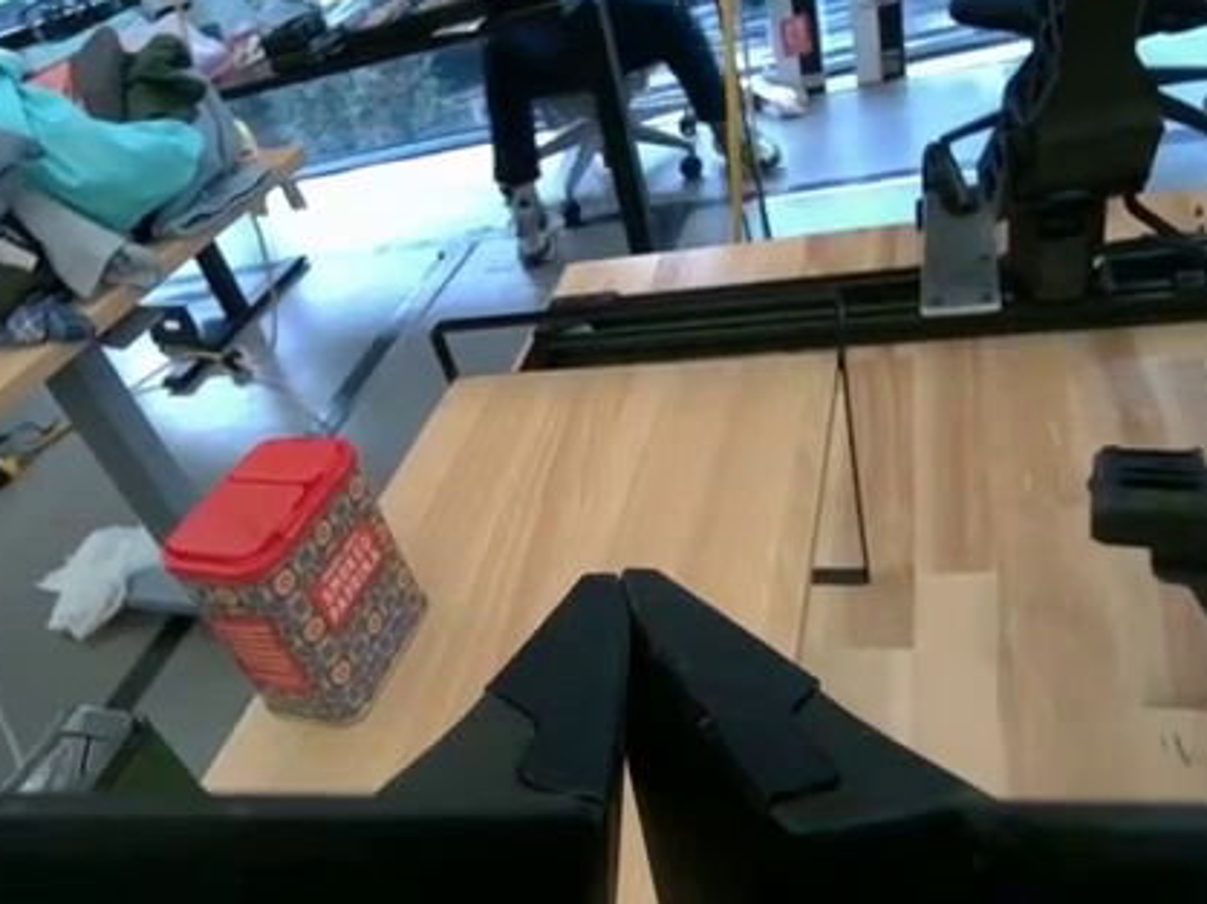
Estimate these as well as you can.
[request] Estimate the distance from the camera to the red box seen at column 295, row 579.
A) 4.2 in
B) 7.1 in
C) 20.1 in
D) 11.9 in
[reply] D
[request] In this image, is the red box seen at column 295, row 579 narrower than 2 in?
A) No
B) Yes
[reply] A
